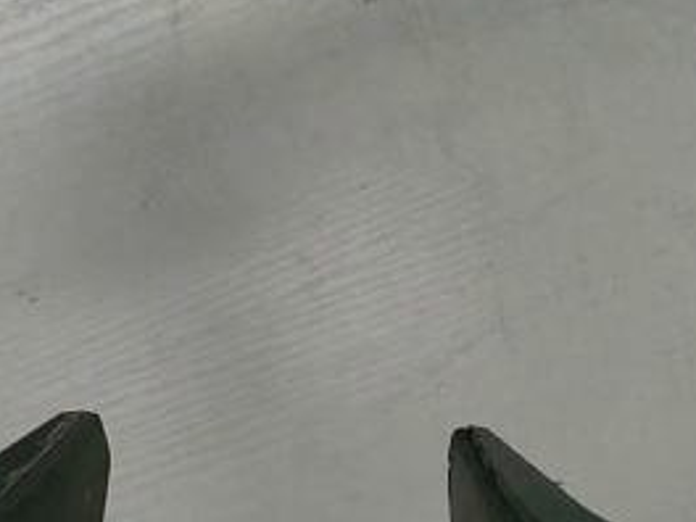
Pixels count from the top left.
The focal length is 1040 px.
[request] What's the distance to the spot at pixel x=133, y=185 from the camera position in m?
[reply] about 0.255 m
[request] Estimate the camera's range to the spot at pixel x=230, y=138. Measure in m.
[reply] about 0.258 m
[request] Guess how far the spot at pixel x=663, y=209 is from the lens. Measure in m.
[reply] about 0.284 m
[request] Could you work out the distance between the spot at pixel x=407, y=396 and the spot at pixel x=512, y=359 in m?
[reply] about 0.031 m
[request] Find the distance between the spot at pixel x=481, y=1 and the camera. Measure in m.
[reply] about 0.262 m
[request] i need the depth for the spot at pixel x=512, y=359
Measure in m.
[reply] about 0.285 m
